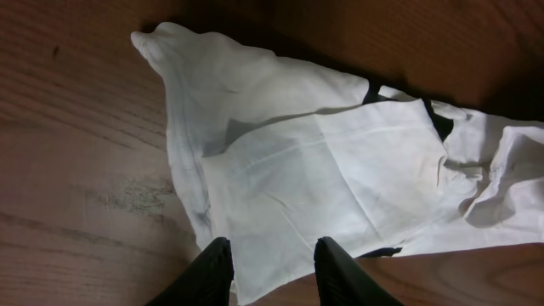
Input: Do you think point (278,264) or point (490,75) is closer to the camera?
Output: Point (278,264)
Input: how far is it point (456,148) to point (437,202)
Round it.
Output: Roughly 5 cm
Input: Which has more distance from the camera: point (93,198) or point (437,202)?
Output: Point (437,202)
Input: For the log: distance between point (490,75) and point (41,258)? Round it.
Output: Roughly 39 cm
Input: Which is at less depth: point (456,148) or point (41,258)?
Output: Point (41,258)
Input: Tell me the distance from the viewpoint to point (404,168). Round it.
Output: Roughly 21 cm
